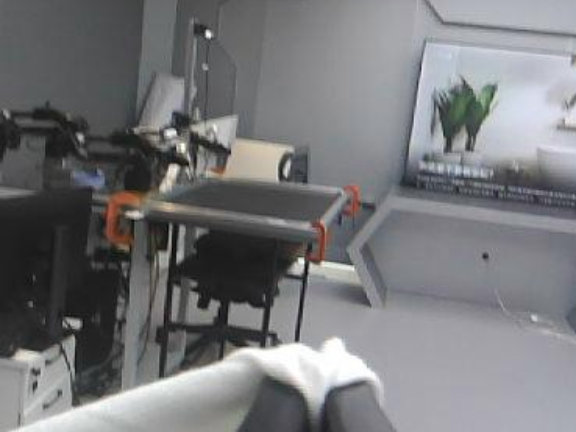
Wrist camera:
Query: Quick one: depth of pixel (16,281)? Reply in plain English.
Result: 2.12 m from the camera.
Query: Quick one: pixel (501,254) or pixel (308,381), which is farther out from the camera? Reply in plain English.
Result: It would be pixel (501,254).
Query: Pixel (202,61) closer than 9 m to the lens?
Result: yep
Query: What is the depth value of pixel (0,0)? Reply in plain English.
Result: Its depth is about 2.99 m.
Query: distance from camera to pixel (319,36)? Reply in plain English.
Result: I'd say 4.35 m.
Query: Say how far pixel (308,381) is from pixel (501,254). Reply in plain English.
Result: They're about 4.51 m apart.
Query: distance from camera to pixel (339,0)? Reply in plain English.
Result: I'd say 4.31 m.
